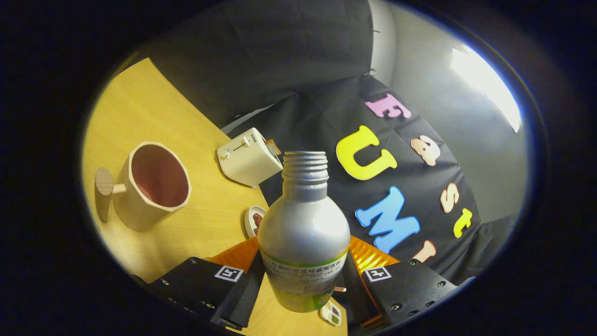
1. How far off is the cream toaster @ [248, 157] from whoever took this picture?
a: 69 centimetres
b: 42 centimetres
b
2. Find the depth of the silver bottle @ [303, 224].
a: 14 centimetres
b: 8 centimetres
c: 24 centimetres
b
3. In this picture, how far from the camera is point [350, 155]?
a: 76 centimetres
b: 132 centimetres
a
4. From where the camera stands, is point [219, 94] or point [349, 258] closer?
a: point [349, 258]
b: point [219, 94]
a
5. Would point [430, 162] be farther from the viewpoint than point [257, 276]?
a: Yes
b: No
a
6. distance from the cream toaster @ [248, 157] to the silver bottle @ [303, 224]?
a: 38 centimetres
b: 11 centimetres
c: 21 centimetres
a
